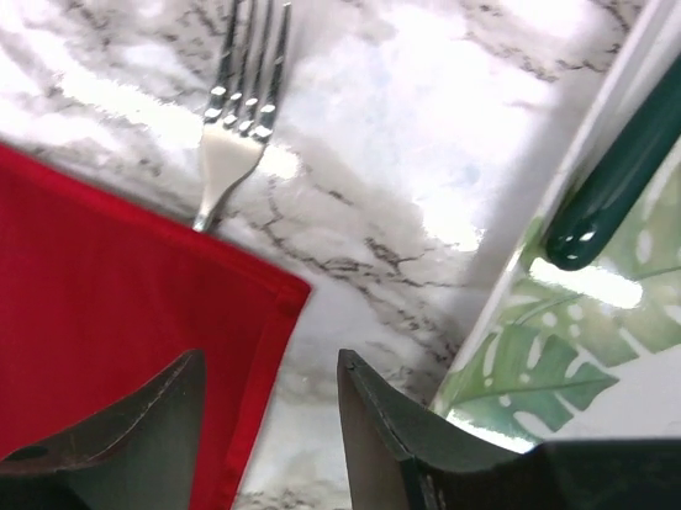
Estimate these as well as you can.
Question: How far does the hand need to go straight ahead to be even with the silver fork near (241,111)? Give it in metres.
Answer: The silver fork near (241,111) is 0.071 metres ahead.

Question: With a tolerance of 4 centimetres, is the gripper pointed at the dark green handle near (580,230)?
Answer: No.

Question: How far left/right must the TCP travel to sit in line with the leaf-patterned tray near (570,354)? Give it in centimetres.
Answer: About 10.0 centimetres to the right, I think.

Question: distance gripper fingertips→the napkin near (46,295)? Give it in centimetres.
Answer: The napkin near (46,295) is 10.2 centimetres away.

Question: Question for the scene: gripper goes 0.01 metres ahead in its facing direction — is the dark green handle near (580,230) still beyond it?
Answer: Yes.

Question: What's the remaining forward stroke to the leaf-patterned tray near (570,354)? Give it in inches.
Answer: Estimated 0.3 inches.

